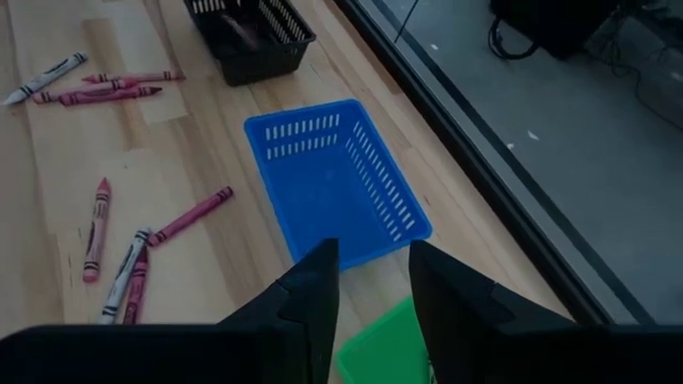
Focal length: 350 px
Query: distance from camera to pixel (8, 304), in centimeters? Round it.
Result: 25 cm, roughly.
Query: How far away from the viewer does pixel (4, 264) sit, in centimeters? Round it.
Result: Roughly 26 cm from the viewpoint.
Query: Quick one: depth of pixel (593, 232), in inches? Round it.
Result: Close to 58 in.
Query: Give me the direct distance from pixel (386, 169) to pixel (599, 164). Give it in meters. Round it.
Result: It's about 1.82 m.
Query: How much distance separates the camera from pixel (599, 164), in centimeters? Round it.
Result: Roughly 167 cm.
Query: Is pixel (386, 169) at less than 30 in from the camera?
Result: yes
